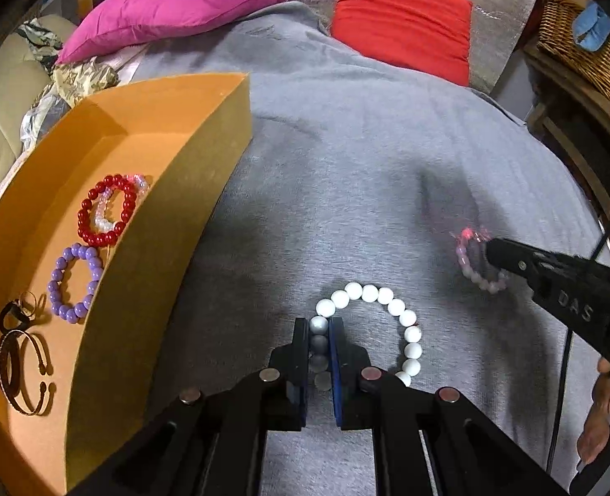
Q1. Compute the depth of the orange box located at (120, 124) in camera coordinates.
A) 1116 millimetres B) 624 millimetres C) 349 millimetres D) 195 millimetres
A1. D

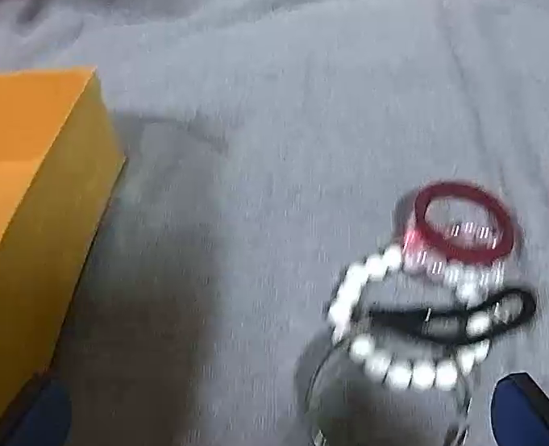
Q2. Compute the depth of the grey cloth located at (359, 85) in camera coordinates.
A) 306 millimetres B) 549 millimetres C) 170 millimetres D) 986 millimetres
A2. A

